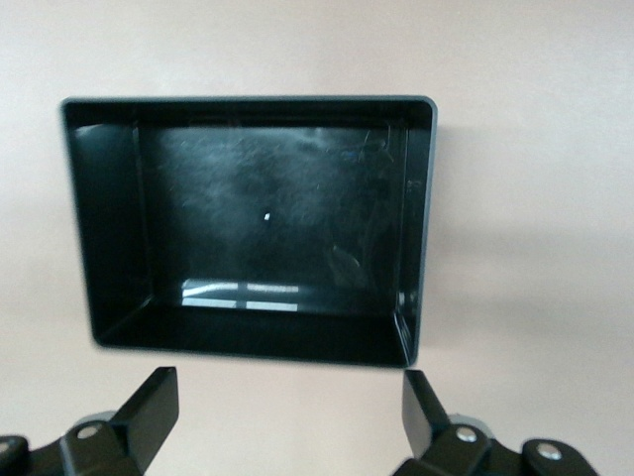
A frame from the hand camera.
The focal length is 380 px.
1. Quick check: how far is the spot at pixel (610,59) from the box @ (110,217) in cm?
51.5
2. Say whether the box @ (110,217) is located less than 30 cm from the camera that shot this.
no
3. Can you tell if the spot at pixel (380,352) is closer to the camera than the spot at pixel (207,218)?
yes
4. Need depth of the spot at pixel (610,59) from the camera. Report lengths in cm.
36.3
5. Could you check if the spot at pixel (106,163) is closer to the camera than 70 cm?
yes
